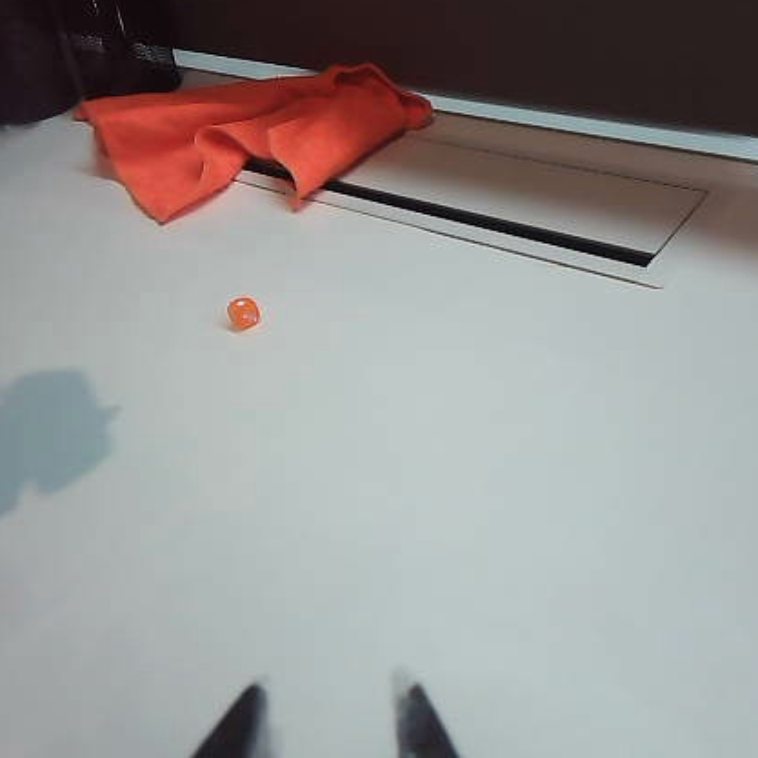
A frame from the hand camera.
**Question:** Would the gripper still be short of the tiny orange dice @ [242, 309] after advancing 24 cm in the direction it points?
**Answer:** Yes.

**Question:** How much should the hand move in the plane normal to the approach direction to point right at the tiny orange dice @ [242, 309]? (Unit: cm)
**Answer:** 8.2 cm left / 11.2 cm down.

